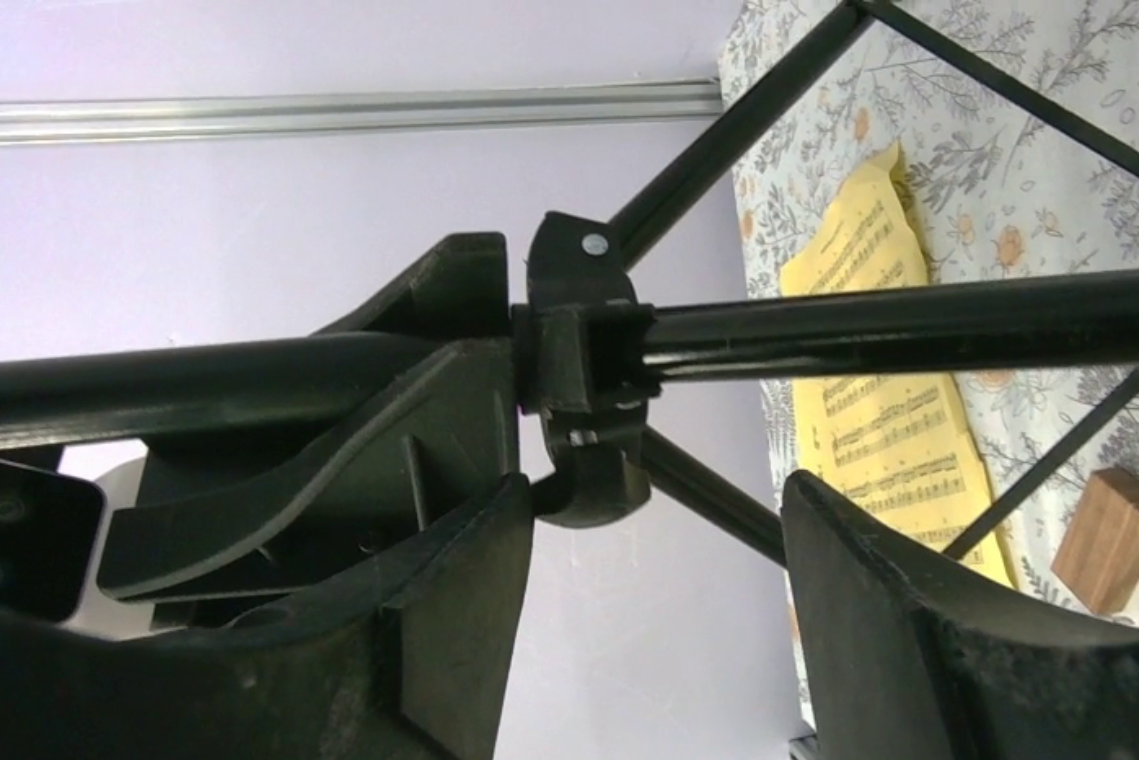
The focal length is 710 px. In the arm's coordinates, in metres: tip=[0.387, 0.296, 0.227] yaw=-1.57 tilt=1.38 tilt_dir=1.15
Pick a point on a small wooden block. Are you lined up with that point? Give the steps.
Small wooden block: at (1113, 534)
Where the gripper would land if it went straight down: (657, 486)
Offset right in the image ≈ -0.068 m, after correcting for the viewing angle (in raw pixels, the point is right of the landing spot)
Offset up in the image ≈ -0.098 m
Image right, in the arm's axes = (cos(yaw), sin(yaw)) = (cos(-1.57), sin(-1.57)) = (0.001, -1.000)
Image up, in the arm's axes = (-sin(yaw), cos(yaw)) = (1.000, 0.001)
Move = offset right · image right + offset up · image up = -0.068 · (0.001, -1.000) + (-0.098) · (1.000, 0.001) = (-0.098, 0.068) m
New position = tip + move = (0.387, 0.296) + (-0.098, 0.068) = (0.289, 0.364) m
Length of the move = √((-0.098)² + 0.068²) = 0.119 m
Lined up (within 0.02 m)? 0.119 ≥ 0.02, so no
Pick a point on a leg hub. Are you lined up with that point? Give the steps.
Leg hub: at (584, 382)
Where the gripper would land if it went straight down: (657, 486)
Offset right in the image ≈ 0.004 m
Offset up in the image ≈ 0.027 m
Image right, in the arm's axes = (cos(yaw), sin(yaw)) = (cos(-1.57), sin(-1.57)) = (0.001, -1.000)
Image up, in the arm's axes = (-sin(yaw), cos(yaw)) = (1.000, 0.001)
Move = offset right · image right + offset up · image up = 0.004 · (0.001, -1.000) + 0.027 · (1.000, 0.001) = (0.027, -0.004) m
New position = tip + move = (0.387, 0.296) + (0.027, -0.004) = (0.414, 0.292) m
Length of the move = √(0.027² + (-0.004)²) = 0.027 m
Lined up (within 0.02 m)? 0.027 ≥ 0.02, so no
